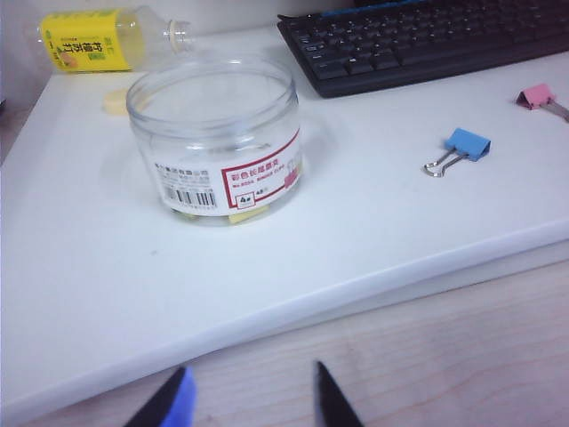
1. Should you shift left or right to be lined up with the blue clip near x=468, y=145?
right
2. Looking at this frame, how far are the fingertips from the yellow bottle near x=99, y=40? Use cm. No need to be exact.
43 cm
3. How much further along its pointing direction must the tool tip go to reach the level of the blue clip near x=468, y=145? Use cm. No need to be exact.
20 cm
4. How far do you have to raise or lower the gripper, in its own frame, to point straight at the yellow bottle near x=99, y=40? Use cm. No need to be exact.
up by 3 cm
